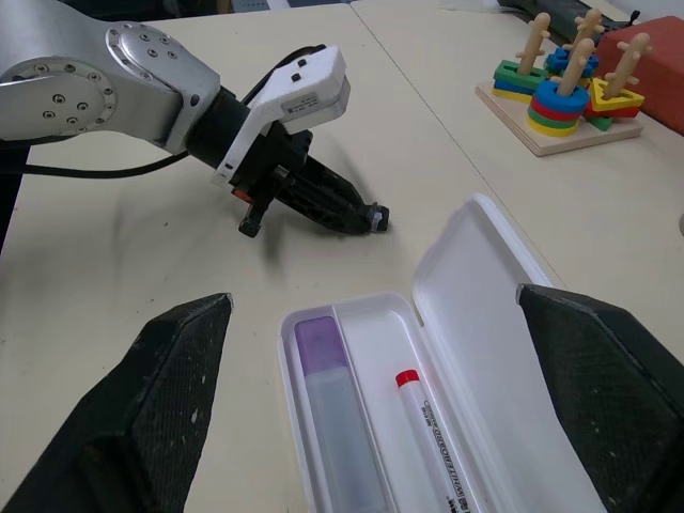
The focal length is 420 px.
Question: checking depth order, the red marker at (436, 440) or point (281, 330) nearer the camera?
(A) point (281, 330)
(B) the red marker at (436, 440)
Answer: (B) the red marker at (436, 440)

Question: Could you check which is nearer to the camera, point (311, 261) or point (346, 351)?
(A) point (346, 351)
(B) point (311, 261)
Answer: (A) point (346, 351)

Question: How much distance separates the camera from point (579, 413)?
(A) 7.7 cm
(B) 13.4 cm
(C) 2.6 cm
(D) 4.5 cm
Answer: (A) 7.7 cm

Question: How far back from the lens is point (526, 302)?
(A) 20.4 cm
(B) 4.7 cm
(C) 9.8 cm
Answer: (C) 9.8 cm

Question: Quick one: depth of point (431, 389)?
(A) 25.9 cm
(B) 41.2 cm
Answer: (A) 25.9 cm

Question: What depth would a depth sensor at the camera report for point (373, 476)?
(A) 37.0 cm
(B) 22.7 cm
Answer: (B) 22.7 cm

